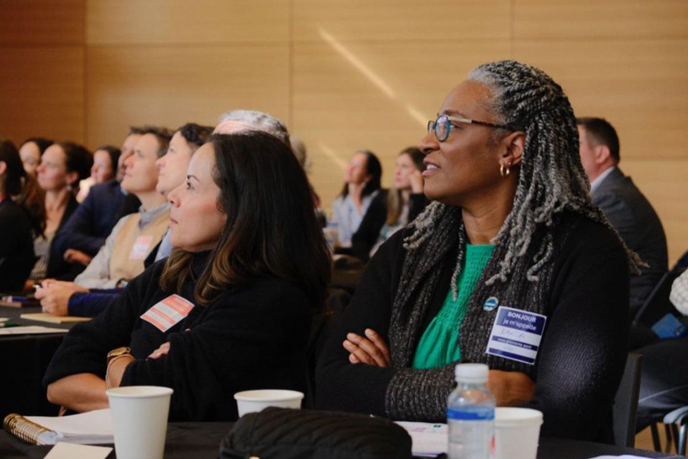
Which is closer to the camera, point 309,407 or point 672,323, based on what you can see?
point 309,407

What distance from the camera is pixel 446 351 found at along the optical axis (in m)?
3.95

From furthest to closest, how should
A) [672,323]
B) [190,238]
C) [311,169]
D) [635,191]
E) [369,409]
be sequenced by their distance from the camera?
[311,169], [635,191], [672,323], [190,238], [369,409]

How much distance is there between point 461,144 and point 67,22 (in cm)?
1514

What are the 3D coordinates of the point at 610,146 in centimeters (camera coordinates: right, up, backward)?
(148, 46, -996)

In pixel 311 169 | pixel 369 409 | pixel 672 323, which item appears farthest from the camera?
pixel 311 169

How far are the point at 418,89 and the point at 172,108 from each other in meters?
2.62

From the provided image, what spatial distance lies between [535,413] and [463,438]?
264 mm

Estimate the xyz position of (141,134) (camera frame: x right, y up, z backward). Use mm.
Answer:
(-1140, 534, -10081)

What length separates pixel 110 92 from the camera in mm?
18753

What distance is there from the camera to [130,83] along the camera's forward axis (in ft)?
61.2

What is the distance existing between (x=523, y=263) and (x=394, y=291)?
15.7 inches

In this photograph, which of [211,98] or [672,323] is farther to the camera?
[211,98]

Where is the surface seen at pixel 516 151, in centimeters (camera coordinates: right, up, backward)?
(40, 18, -413)

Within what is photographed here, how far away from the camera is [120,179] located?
12.5 meters

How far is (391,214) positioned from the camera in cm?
1563

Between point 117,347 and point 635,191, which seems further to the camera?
point 635,191

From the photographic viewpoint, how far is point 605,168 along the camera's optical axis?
10.1 m

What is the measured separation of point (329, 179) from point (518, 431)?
16.0 m

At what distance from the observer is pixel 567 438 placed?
337cm

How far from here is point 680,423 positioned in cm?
622

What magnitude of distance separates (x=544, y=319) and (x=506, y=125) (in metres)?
0.55

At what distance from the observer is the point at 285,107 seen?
18.3 metres
